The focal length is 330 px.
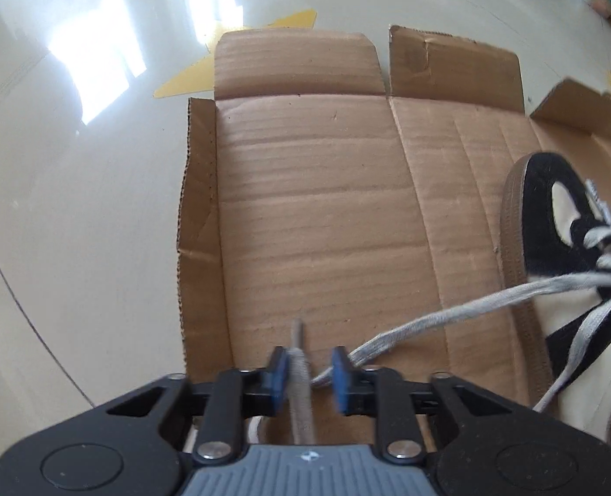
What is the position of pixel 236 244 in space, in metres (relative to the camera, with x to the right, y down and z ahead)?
(-0.039, -0.002, 0.180)

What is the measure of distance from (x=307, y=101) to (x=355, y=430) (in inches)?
8.30

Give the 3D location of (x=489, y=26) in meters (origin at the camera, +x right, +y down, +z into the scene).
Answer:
(0.231, -0.291, 0.291)

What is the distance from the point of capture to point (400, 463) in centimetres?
5.0

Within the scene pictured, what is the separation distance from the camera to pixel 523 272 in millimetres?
165

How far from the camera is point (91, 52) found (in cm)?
22.8

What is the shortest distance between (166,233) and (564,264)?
0.238 metres

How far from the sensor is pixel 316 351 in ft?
0.551

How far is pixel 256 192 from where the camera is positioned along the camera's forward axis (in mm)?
189

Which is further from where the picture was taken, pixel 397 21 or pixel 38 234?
pixel 397 21

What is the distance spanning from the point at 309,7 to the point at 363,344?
12.19 inches

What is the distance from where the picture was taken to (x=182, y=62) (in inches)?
8.85

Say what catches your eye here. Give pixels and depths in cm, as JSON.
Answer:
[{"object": "glossy tiled floor", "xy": [79, 196], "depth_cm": 18.7}, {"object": "flattened cardboard box", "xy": [318, 196], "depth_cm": 19.2}, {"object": "grey shoelace", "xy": [301, 383], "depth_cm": 15.6}]

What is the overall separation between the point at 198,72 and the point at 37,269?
0.626ft

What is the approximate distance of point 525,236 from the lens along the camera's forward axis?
6.55 inches

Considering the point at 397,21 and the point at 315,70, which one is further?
the point at 397,21

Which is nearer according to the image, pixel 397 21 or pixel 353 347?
pixel 353 347

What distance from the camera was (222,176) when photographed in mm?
190
